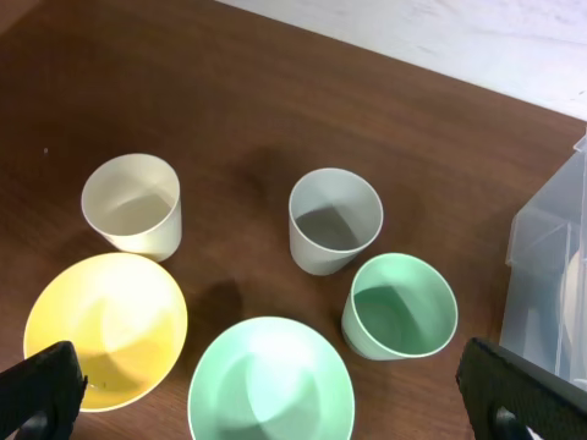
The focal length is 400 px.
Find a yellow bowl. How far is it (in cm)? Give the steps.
Pixel: (109, 307)
Endpoints: (56, 278), (163, 377)
Size in the image = √((163 − 56)² + (377 − 278)²) = 146 px
True size ≈ 11.8 cm
Distance from the camera = focal length × true size / size in the image = 400 × 11.8 / 146 = 32.3 cm
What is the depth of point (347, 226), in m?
0.386
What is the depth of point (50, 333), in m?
0.317
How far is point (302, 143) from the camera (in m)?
0.460
